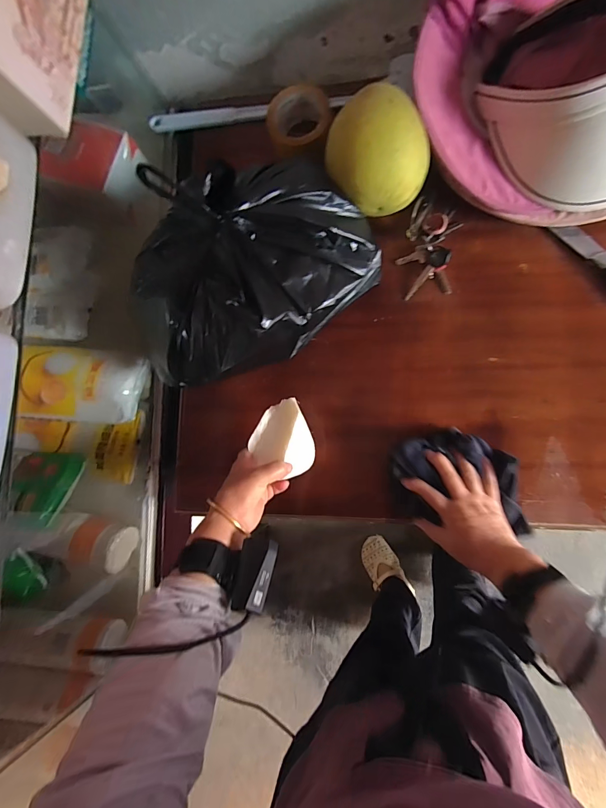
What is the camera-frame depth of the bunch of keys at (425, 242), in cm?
52.6
